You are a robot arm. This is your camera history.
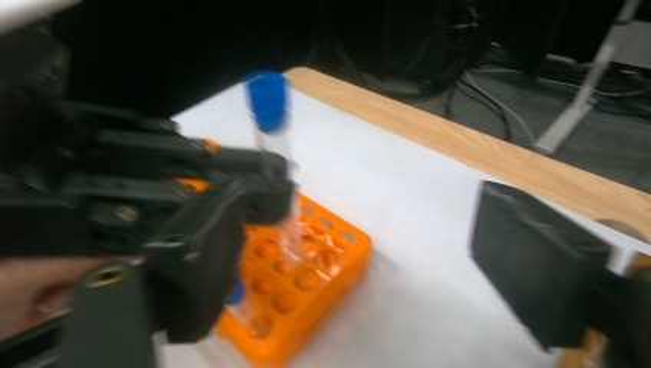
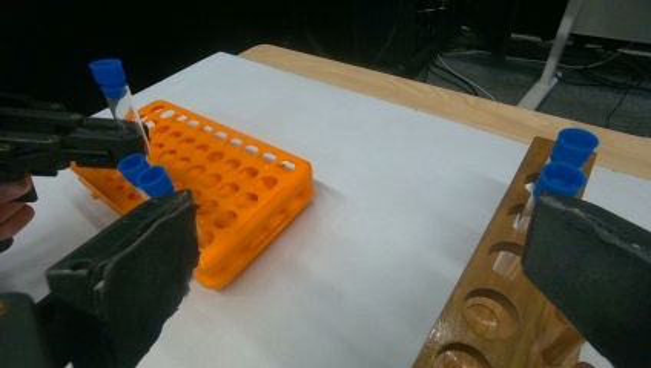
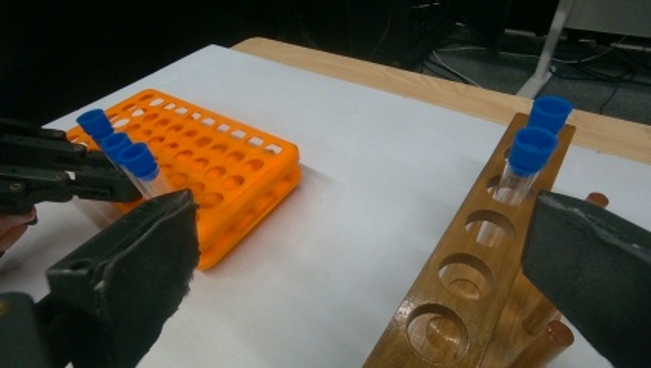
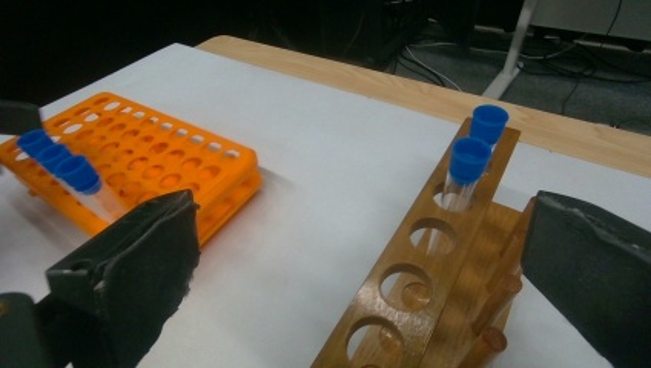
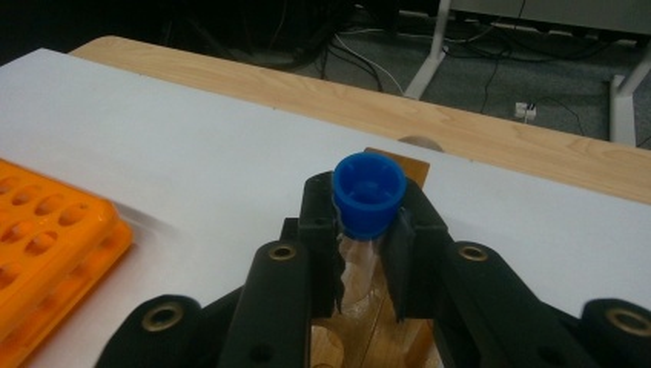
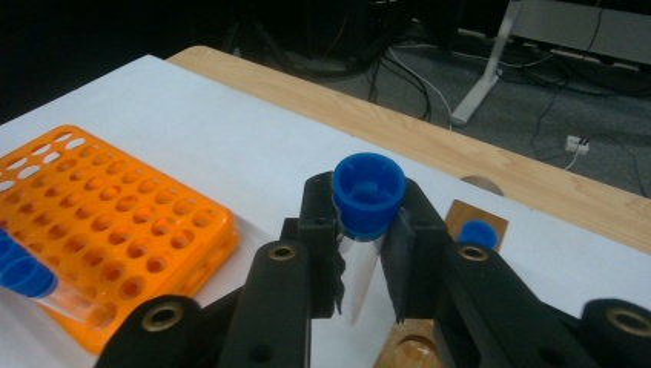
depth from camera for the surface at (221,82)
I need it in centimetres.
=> 53cm
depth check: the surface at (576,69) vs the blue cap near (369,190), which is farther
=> The surface at (576,69)
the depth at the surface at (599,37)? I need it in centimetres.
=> 124cm
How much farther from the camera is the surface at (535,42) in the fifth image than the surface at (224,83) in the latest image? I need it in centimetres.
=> 114cm
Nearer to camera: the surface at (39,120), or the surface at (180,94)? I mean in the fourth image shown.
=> The surface at (39,120)
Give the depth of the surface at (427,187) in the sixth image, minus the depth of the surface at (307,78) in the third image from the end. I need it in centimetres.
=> -16cm
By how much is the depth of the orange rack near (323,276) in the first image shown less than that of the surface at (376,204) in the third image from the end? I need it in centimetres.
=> 4cm
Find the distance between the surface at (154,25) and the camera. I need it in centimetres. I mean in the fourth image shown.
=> 114cm
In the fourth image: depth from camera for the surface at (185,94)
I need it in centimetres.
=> 46cm
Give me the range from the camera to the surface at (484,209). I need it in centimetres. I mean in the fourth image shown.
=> 17cm
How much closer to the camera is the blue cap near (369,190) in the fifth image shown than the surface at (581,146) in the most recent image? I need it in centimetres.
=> 116cm
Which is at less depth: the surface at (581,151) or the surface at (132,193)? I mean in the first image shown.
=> The surface at (132,193)
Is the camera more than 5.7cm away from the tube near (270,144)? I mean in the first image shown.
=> Yes
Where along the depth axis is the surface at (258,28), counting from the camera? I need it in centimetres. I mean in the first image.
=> 128cm
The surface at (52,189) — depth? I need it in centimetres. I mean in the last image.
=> 29cm
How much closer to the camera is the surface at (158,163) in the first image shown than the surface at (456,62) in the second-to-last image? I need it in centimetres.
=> 142cm
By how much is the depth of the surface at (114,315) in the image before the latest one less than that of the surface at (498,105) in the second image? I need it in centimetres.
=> 22cm
